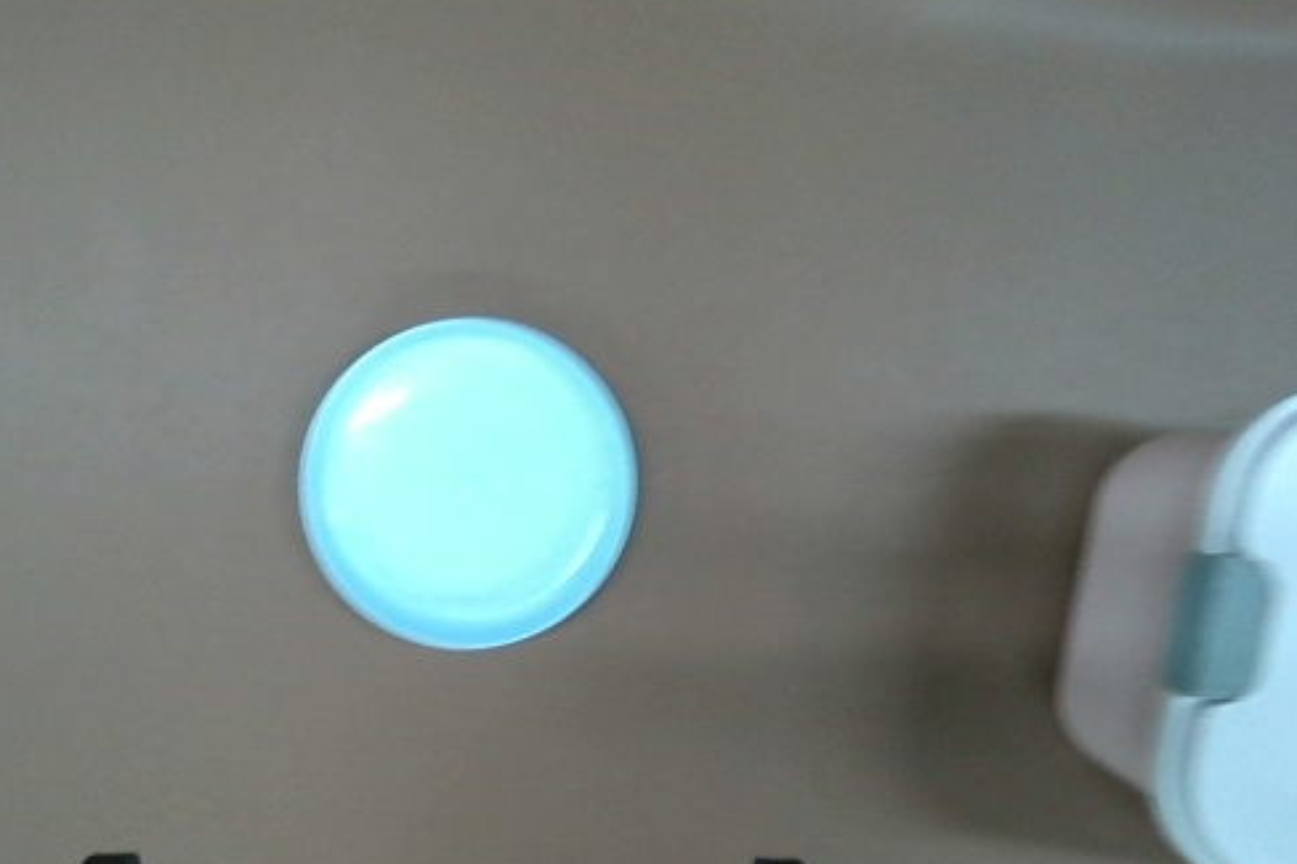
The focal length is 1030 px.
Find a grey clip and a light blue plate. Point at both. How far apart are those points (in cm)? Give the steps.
Grey clip: at (1226, 628), depth: about 45.0 cm
Light blue plate: at (469, 482), depth: about 59.3 cm
Gap across the image: about 34.7 cm
Depth gap = 59.3 - 45.0 = 14.3 cm
Distance = sqrt(gap across the image^2 + depth gap^2) = sqrt(34.7^2 + 14.3^2) = 37.5 cm
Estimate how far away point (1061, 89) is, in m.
0.585
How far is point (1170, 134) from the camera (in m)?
0.588
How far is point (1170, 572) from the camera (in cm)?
48.6
